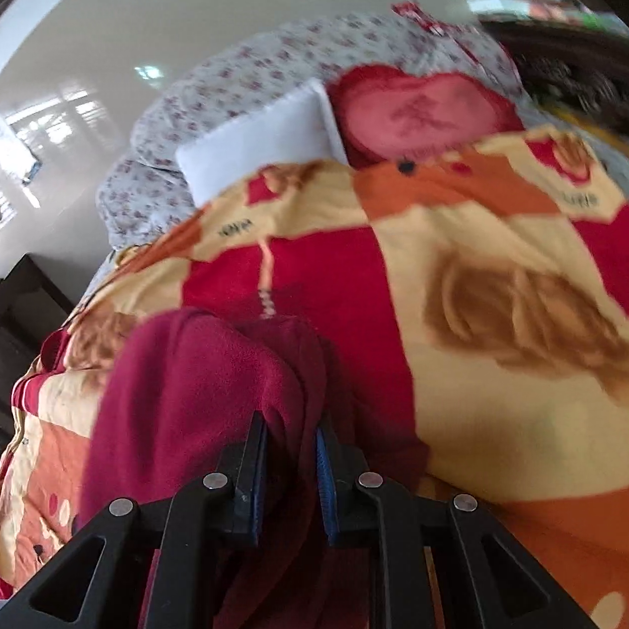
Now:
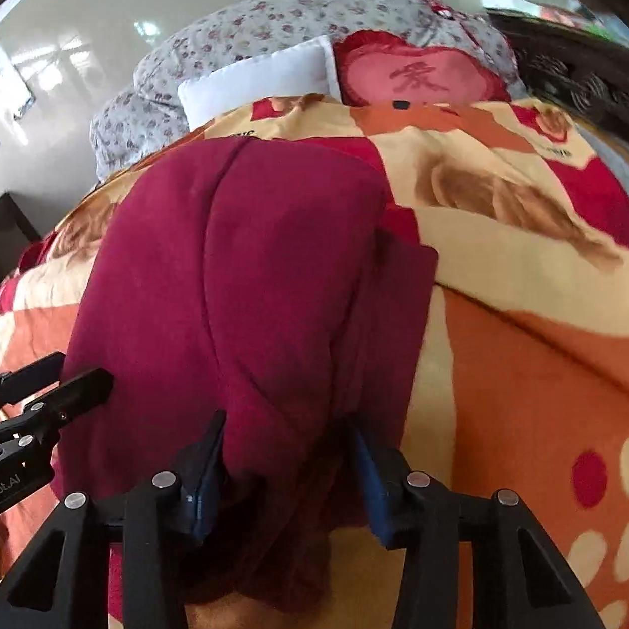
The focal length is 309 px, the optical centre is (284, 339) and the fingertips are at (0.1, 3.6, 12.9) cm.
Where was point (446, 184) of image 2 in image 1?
[458, 298]
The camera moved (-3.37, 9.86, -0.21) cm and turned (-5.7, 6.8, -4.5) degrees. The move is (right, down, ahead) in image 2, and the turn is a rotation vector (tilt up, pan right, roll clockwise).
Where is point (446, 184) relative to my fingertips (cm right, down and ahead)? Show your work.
In image 1: (458, 298)
Lens distortion: too large to triangulate
Estimated depth ≈ 23.2 cm
Right of the camera ≈ 15.0 cm
Down from the camera ≈ -14.4 cm
Offset = (right, down, depth) - fingertips = (15.0, -14.4, 23.2) - (0.1, 3.6, 12.9) = (14.9, -18.0, 10.3) cm
Between the fingers? no
